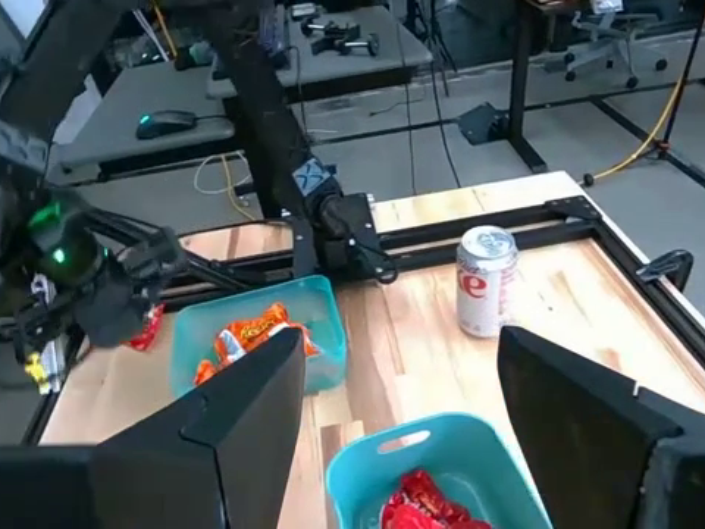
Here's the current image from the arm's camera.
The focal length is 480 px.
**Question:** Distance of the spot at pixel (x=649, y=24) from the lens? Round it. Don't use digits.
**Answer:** three hundred seven centimetres

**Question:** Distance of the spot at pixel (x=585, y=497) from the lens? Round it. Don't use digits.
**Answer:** seven centimetres

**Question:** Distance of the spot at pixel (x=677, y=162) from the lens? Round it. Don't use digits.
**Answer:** two hundred thirty centimetres

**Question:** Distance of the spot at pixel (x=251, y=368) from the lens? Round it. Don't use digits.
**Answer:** eight centimetres

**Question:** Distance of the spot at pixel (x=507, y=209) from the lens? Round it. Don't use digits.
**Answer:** seventy-four centimetres

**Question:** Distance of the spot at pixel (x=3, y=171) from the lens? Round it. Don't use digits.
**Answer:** thirty-seven centimetres

